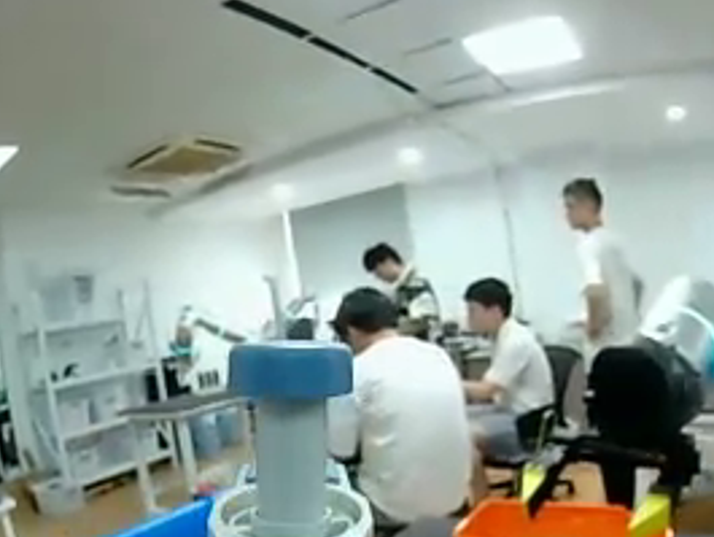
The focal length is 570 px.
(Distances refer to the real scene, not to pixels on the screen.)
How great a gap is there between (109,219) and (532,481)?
5553 mm

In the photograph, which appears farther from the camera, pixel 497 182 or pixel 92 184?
pixel 497 182

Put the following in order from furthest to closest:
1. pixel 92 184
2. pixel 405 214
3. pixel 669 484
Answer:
pixel 405 214 → pixel 92 184 → pixel 669 484

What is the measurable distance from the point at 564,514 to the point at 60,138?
369.8 cm

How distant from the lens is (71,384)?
4199 mm

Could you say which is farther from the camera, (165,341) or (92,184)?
(165,341)

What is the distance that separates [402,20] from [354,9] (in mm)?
301

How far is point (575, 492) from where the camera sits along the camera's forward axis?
119.06 inches

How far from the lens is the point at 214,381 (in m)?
4.067

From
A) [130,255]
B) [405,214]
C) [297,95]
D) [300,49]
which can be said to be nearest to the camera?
[300,49]

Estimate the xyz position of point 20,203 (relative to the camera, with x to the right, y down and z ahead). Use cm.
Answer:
(-285.2, -73.9, 438.8)

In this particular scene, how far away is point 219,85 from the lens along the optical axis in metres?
3.271

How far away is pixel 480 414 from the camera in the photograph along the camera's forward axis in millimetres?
2849

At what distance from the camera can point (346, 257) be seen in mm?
6664

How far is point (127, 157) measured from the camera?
413.0 cm

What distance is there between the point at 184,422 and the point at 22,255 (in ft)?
8.248

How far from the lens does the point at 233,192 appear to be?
17.753ft

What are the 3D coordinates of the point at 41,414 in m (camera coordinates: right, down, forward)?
(-2.700, 1.130, 4.262)

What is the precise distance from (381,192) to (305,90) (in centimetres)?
288.0

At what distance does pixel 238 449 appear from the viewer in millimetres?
5300

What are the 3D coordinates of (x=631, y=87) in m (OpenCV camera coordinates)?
(1.870, -1.357, 3.511)

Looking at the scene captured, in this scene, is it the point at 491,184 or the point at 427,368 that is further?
the point at 491,184

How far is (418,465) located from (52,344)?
13.100 feet
